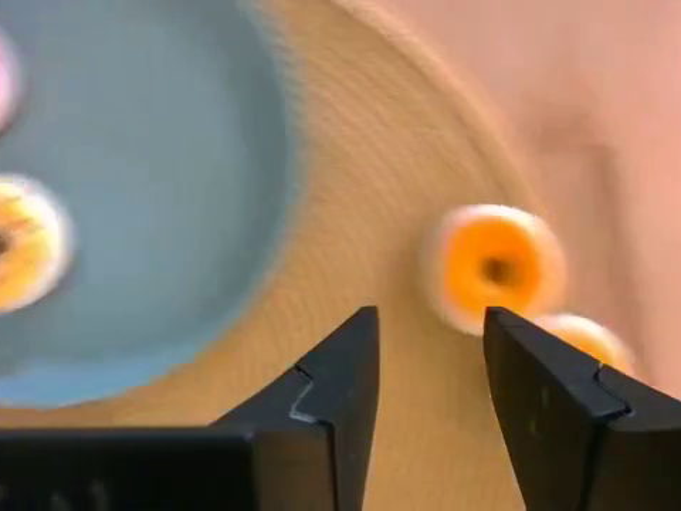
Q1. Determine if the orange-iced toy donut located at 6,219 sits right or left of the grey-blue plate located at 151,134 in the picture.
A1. left

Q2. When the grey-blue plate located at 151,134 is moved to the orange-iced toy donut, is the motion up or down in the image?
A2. down

